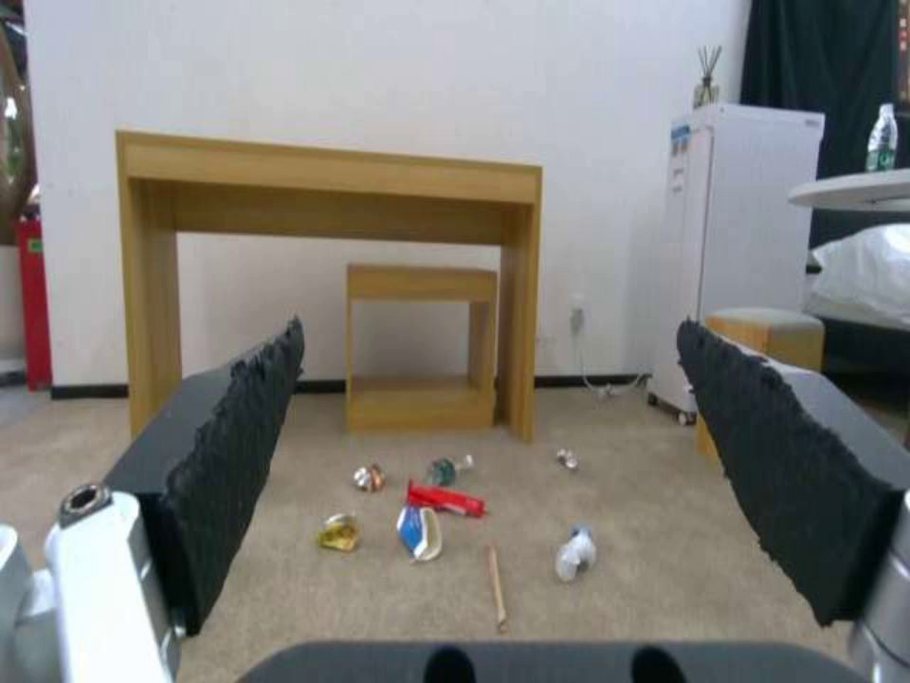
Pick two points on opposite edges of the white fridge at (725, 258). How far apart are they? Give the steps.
Physical span ~ 54.6 cm
Endpoints: (670, 253), (803, 267)
Apparent span = sqrt((803 - 670)**2 + (267 - 253)**2) = 134 px
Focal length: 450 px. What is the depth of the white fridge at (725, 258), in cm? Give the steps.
Distance = focal length * physical span / apparent span = 450 * 54.6 / 134 = 183.4 cm
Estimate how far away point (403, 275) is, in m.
1.682
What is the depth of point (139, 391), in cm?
139.8
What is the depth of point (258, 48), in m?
1.927
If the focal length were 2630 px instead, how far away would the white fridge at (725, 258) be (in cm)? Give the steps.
Distance = focal length * physical span / apparent span = 2630 * 54.6 / 134 = 1071.6 cm
